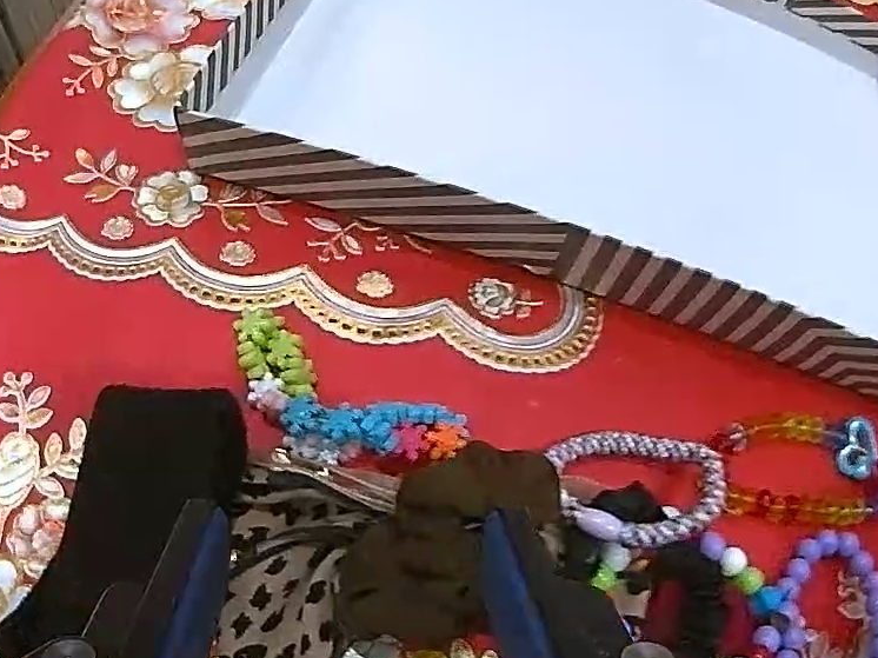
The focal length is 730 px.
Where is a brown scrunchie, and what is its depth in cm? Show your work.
Pixel: (410, 572)
Edges: (385, 633), (508, 452)
Apparent span = √((508 − 385)² + (633 − 452)²) = 219 px
Physical span ≈ 5.5 cm
Distance from the camera = focal length × physical span / apparent span = 730 × 5.5 / 219 = 18.3 cm
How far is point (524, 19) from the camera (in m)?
0.32
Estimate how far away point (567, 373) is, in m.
0.24
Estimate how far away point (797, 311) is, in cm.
21.1
